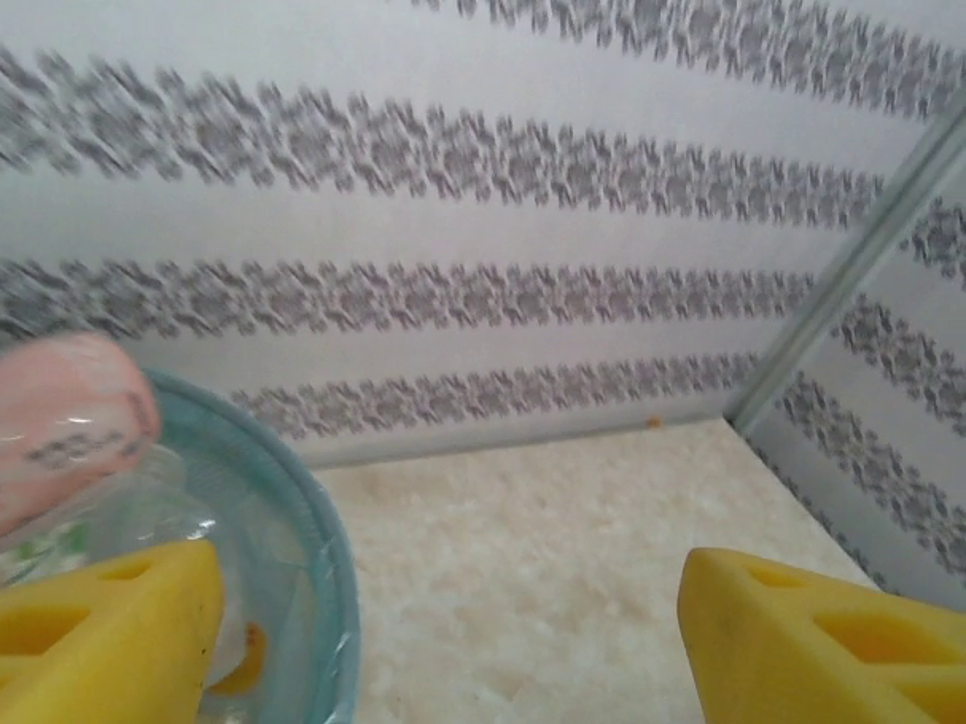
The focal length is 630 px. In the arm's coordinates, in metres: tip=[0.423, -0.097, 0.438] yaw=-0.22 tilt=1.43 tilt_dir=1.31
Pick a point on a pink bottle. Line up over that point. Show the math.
Pink bottle: pixel (62, 414)
Where the gripper would land: below the image
Gap right in the image ≈ -0.123 m
Gap up in the image ≈ 0.123 m
Image right, in the arm's axes = (cos(yaw), sin(yaw)) = (cos(-0.22), sin(-0.22)) = (0.976, -0.218)
Image up, in the arm's axes = (-sin(yaw), cos(yaw)) = (0.218, 0.976)
Move = gap right × image right + gap up × image up = -0.123 × (0.976, -0.218) + 0.123 × (0.218, 0.976) = (-0.093, 0.147) m
Goal = tip + move = (0.423, -0.097) + (-0.093, 0.147) = (0.330, 0.050) m
Length of the move = √((-0.093)² + 0.147²) = 0.174 m
Already lined up (within 0.02 m)? 0.174 ≥ 0.02, so no
